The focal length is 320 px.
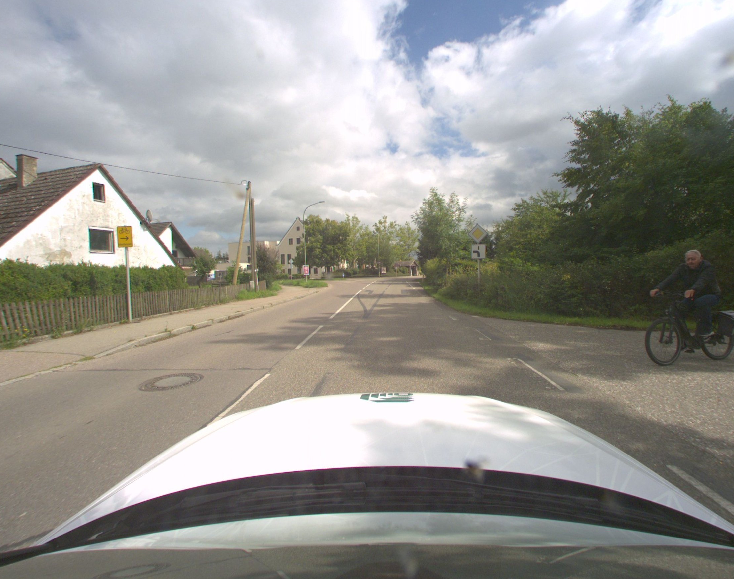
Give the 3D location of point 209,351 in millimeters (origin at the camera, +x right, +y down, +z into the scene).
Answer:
(-3073, 1201, 6609)

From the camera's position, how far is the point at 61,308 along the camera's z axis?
937 cm

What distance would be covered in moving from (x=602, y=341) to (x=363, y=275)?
62921 mm

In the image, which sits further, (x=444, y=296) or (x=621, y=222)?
(x=444, y=296)

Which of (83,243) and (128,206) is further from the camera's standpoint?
(128,206)

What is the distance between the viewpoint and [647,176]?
10.4 meters

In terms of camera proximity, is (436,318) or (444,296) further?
(444,296)

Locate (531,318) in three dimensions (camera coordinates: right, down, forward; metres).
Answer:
(5.06, 0.86, 9.70)

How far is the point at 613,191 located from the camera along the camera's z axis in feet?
36.8

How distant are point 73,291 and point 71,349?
4572 millimetres

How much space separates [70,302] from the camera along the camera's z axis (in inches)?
333

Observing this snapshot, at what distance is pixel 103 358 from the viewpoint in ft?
20.7

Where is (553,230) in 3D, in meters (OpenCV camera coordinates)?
(9.00, -2.80, 14.91)

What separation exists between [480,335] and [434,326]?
5.12ft

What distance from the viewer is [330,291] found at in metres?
25.8

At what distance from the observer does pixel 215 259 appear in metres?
33.6

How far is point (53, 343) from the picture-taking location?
295 inches

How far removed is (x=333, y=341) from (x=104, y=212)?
16117 mm

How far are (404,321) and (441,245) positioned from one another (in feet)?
31.4

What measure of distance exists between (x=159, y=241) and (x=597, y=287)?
2144cm

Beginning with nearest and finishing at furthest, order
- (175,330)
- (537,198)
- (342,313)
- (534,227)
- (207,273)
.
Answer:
1. (175,330)
2. (342,313)
3. (534,227)
4. (537,198)
5. (207,273)

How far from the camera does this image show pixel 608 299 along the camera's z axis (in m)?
9.34

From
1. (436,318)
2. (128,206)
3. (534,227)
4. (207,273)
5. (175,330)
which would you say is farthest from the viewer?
(207,273)
